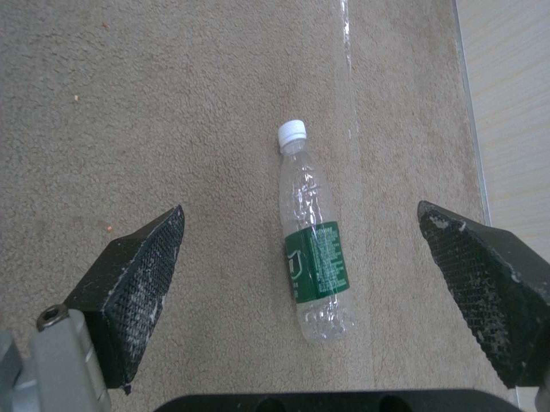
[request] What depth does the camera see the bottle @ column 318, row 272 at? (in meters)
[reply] Roughly 0.267 meters.
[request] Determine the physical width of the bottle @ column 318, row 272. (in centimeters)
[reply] I'd estimate 5.4 centimeters.
